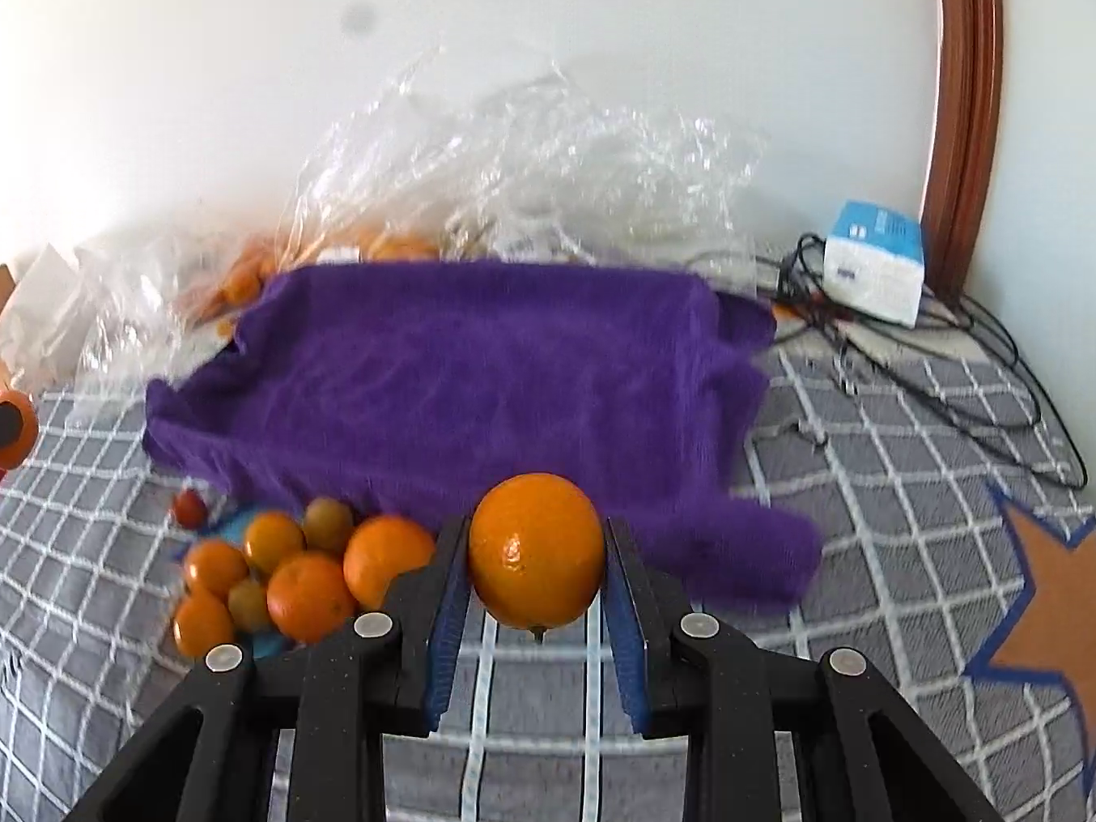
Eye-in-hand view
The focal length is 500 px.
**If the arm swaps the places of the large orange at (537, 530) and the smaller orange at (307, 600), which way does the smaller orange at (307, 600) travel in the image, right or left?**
Right.

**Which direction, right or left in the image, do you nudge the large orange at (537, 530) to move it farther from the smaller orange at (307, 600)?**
Right.

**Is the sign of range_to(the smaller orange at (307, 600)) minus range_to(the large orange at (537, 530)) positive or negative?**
Positive.

